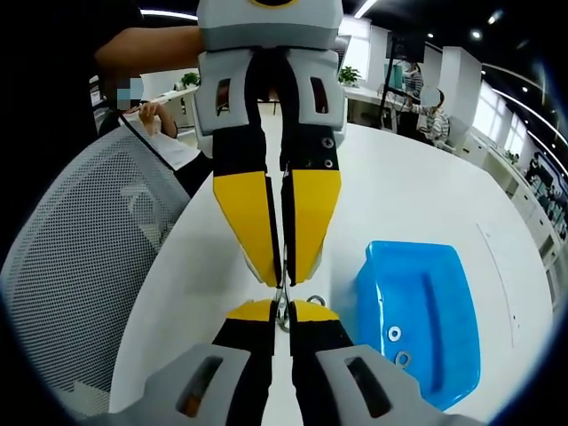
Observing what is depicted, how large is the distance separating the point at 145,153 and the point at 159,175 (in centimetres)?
4.1

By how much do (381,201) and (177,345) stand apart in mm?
337

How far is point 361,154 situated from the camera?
399 mm

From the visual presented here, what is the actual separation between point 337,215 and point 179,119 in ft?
12.516

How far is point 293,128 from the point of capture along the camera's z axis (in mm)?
75

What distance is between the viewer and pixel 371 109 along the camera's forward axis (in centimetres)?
207.3

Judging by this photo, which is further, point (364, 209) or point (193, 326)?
point (364, 209)

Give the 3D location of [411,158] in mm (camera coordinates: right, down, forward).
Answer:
(354, -165, 423)

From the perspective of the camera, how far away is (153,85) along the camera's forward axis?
224.5cm

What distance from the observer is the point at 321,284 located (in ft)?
0.595

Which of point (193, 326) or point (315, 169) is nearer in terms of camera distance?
point (315, 169)

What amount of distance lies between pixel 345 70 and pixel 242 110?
10.235 feet

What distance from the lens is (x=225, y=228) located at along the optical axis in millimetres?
231

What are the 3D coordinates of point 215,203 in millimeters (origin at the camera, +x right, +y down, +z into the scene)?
(-103, -20, 263)

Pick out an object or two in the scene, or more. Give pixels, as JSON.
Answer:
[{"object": "tweezers", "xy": [284, 277]}]

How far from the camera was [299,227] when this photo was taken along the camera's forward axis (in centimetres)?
7.2

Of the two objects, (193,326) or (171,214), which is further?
(171,214)

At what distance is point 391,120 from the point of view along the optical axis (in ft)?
5.658
